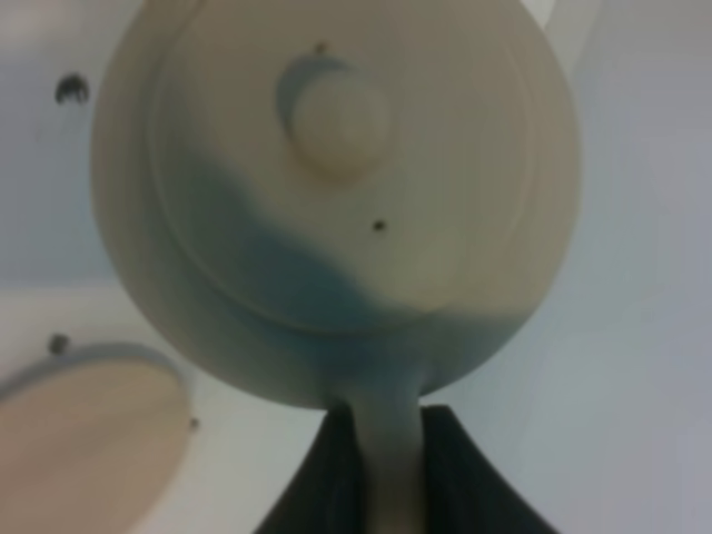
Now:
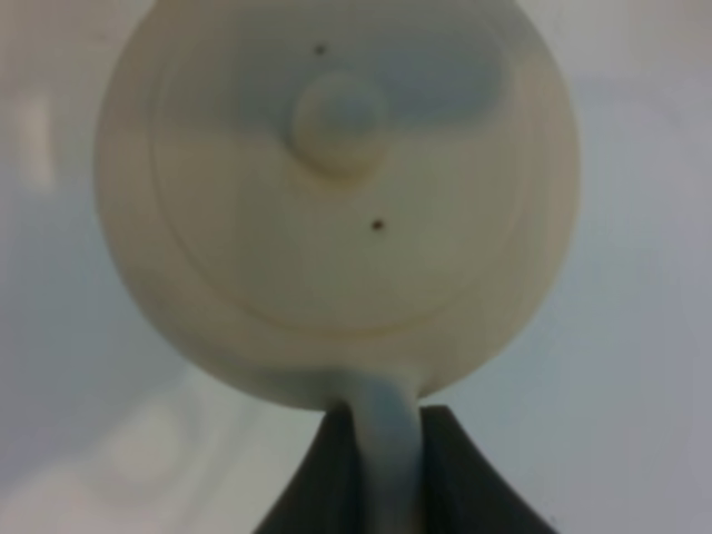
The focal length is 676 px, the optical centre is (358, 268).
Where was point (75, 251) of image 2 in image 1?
out of view
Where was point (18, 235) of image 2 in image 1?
out of view
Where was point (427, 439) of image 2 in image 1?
on the gripper
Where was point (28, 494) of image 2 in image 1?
out of view
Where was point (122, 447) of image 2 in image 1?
out of view
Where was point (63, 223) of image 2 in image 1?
out of view
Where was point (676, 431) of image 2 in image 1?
out of view
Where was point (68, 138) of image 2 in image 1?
out of view
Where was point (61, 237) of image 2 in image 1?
out of view
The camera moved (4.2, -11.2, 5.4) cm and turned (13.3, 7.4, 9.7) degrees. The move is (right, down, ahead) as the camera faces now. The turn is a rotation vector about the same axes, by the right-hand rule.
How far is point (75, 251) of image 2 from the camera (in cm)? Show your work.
Same point in image 1: out of view, so can't triangulate
Depth ≈ 20.2 cm
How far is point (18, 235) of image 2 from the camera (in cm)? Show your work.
Same point in image 1: out of view, so can't triangulate
Depth ≈ 18.6 cm
